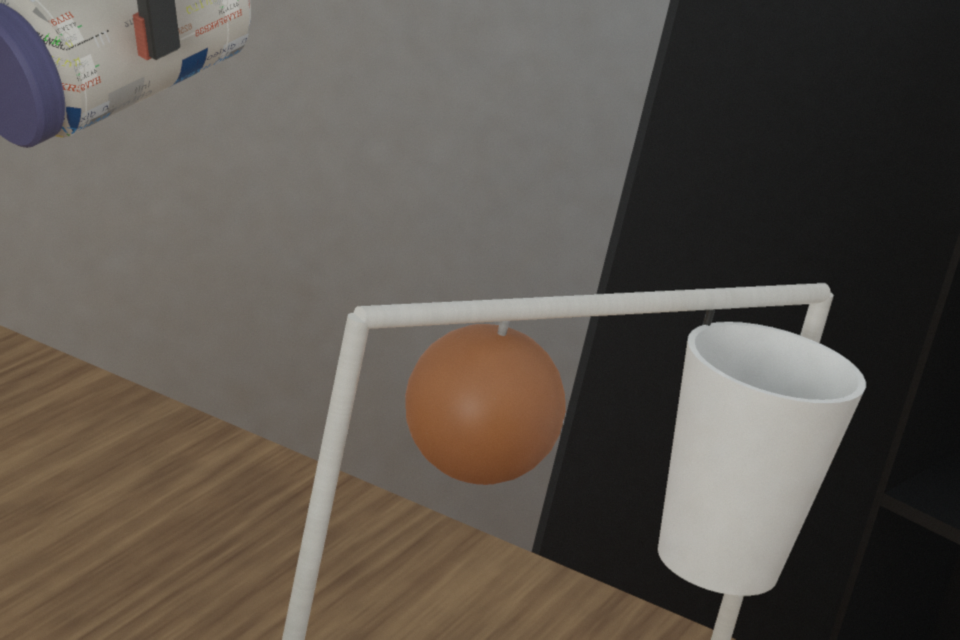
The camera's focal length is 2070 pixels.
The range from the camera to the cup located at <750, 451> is 859mm.
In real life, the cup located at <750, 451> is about 117mm long.
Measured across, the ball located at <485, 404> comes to 64mm.
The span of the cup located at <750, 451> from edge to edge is 65mm.
